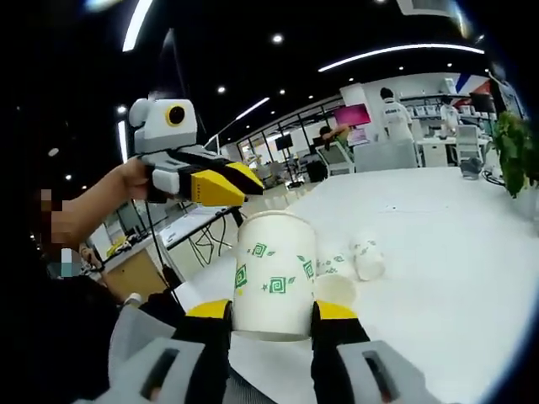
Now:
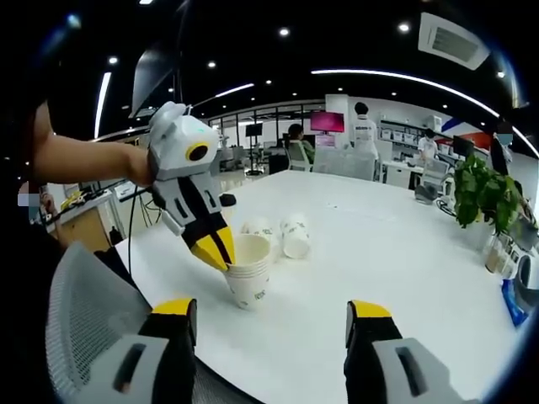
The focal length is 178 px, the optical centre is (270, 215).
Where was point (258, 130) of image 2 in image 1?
[287, 141]
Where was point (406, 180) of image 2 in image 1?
[443, 155]
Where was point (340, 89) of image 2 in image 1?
[351, 79]
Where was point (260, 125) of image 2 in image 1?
[288, 136]
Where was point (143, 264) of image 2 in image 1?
hidden
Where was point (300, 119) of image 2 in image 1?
[324, 120]
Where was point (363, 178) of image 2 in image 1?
[406, 166]
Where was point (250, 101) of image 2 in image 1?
[271, 115]
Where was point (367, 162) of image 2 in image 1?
[406, 148]
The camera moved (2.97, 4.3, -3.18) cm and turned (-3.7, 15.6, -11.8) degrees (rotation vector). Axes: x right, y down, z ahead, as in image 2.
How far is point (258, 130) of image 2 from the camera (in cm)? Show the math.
In image 1: (287, 141)
Lens distortion: too large to triangulate
Depth by eye ≈ 420.0 cm
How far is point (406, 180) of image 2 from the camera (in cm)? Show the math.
In image 1: (443, 155)
Lens distortion: too large to triangulate
Depth by eye ≈ 212.3 cm
